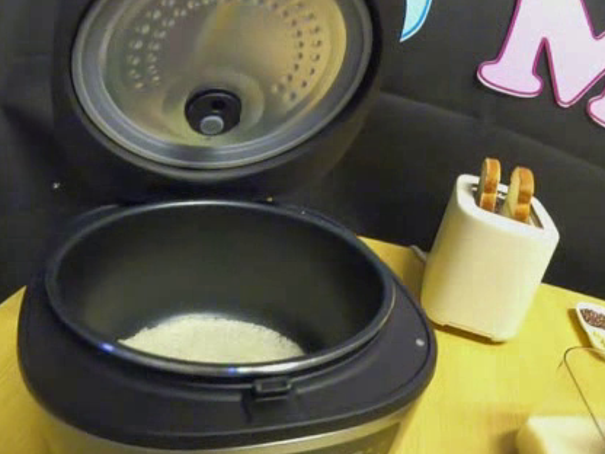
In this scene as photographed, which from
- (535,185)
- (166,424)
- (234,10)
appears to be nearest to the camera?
(166,424)

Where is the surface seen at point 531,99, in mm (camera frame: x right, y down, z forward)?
(379, -269, 708)

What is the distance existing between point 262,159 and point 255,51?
101 mm

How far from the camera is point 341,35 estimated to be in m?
0.32

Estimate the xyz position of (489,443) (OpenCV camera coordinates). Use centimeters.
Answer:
(17.0, 21.6, 35.2)

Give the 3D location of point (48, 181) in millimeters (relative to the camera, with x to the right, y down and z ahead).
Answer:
(-494, -128, 819)

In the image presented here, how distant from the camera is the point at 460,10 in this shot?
679mm

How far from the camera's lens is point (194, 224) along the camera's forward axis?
0.36 meters

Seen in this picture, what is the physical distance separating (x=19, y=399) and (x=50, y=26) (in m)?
0.79

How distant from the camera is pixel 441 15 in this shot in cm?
68.7

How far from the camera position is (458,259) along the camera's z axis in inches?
19.61

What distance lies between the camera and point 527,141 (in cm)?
73.2

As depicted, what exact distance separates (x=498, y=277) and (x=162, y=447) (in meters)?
0.43

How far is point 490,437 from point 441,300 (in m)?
0.20

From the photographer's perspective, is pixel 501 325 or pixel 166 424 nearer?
pixel 166 424

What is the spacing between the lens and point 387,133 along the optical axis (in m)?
0.76

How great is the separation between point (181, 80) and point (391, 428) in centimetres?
30.0

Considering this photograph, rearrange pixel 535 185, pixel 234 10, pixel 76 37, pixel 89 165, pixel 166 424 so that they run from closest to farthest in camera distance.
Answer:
pixel 166 424 < pixel 76 37 < pixel 234 10 < pixel 89 165 < pixel 535 185

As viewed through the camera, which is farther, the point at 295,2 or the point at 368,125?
the point at 368,125

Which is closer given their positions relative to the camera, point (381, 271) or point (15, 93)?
point (381, 271)

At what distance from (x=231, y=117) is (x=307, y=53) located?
3.12 inches

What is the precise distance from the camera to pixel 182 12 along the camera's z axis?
0.29 m

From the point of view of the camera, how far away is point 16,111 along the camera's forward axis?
0.77 meters
